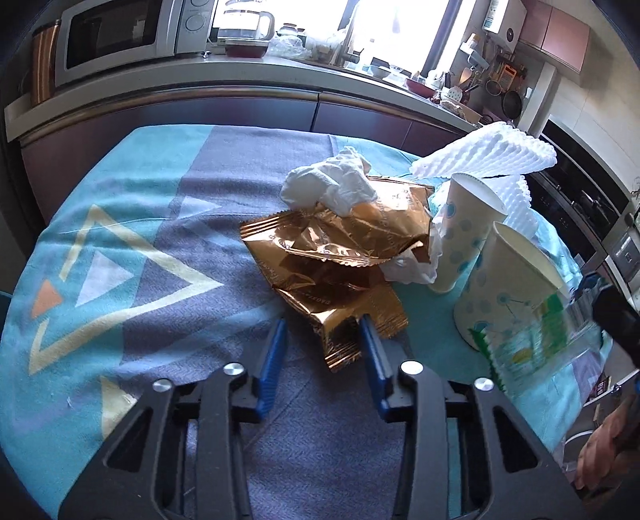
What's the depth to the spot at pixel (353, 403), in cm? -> 11.2 centimeters
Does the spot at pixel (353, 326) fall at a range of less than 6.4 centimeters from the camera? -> no
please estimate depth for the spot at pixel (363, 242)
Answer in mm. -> 125 millimeters
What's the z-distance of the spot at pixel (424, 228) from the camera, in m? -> 0.122 meters
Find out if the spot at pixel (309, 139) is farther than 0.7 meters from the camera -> no
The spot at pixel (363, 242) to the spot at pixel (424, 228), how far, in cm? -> 3.4 centimeters
